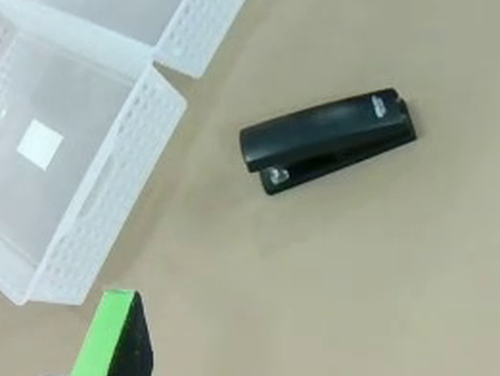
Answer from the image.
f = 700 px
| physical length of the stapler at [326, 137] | 11.6 cm |
